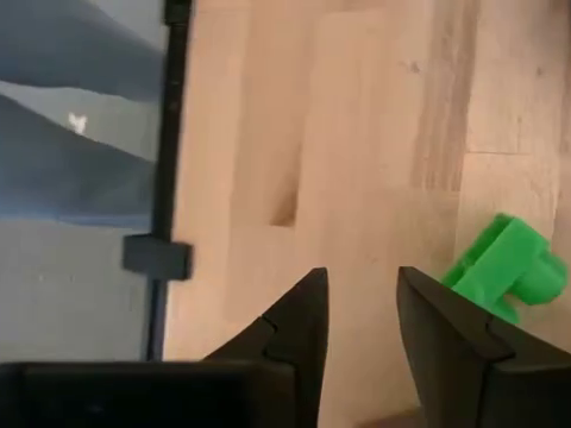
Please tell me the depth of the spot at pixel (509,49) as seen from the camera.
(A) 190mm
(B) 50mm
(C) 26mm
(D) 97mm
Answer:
A
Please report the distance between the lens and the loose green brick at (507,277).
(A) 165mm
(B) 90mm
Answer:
A
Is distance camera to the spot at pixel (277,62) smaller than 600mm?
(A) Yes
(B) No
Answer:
A
